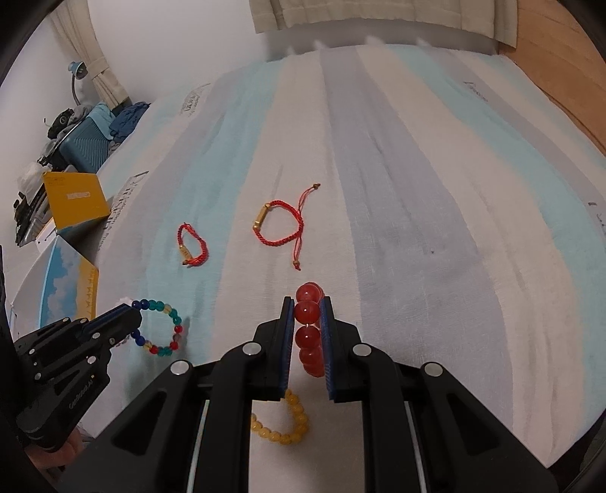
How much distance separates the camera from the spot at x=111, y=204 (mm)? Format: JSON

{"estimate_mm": 444}

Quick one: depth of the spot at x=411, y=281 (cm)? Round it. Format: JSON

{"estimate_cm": 21}

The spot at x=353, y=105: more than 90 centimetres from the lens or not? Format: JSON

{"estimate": false}

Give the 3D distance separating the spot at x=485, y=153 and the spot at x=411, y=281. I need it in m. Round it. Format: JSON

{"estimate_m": 0.29}

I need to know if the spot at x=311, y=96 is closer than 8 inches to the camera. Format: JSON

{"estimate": false}

